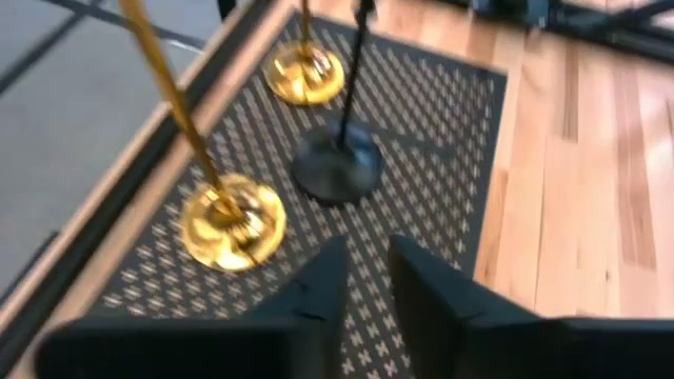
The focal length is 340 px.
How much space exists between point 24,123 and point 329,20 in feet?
5.43

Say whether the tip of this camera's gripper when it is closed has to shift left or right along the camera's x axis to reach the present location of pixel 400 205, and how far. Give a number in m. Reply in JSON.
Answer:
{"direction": "right", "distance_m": 0.037}

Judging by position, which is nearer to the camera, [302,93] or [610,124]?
[302,93]

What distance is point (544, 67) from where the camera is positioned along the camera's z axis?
563mm

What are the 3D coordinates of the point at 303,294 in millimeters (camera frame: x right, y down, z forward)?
(-7, 20, 67)

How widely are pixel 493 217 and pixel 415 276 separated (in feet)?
1.28

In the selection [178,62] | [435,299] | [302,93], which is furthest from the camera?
[178,62]

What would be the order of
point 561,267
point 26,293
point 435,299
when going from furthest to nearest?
1. point 561,267
2. point 26,293
3. point 435,299

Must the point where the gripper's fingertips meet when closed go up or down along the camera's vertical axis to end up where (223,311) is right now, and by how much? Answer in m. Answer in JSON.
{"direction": "down", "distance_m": 0.055}

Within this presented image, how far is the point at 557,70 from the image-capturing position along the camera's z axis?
1.847 feet

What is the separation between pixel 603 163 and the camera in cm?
47.7

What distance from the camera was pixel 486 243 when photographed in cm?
40.6

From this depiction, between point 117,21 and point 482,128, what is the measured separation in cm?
205.8

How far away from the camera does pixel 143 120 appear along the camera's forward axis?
1432 millimetres

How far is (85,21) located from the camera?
1.70 meters

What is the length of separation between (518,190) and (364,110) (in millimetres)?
263

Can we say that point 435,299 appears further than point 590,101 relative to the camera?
No

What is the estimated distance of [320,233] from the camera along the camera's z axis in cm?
24.4

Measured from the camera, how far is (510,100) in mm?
523

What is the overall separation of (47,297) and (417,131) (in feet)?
1.27

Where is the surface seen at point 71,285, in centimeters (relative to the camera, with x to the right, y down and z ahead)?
(-27.5, 9.5, 34.6)

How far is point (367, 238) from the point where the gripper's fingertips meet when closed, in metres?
0.14

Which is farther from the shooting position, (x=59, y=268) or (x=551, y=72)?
(x=551, y=72)

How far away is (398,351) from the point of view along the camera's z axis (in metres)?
0.21

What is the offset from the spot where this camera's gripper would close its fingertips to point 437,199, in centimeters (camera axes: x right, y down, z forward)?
(6.8, -1.4, 16.1)

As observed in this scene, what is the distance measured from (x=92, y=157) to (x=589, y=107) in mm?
1588

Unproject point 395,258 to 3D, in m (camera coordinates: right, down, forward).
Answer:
(0.016, 0.018, 0.095)
